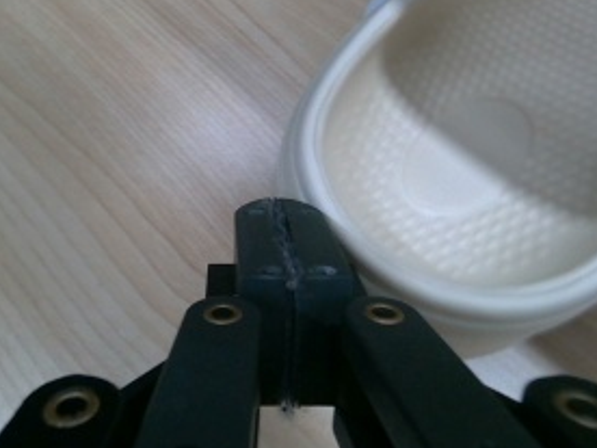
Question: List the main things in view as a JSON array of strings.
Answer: ["black gripper", "cream object with a bumpy interior", "light wood-grain surface"]

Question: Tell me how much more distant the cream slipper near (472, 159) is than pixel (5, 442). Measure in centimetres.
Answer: 6.5

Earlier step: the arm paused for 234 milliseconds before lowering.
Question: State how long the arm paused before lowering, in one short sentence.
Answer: The arm paused for 234 milliseconds.

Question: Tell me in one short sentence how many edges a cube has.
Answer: A cube has 12 edges.

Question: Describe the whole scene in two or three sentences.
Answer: A black two-fingered gripper with its fingers closed together reaches in from the bottom of the view. Beside its tip, on the right, is a cream object with a raised curved edge and a bumpy interior partly in shadow. Both are above a light wood-grain surface.

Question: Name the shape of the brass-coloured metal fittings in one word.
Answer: Circular

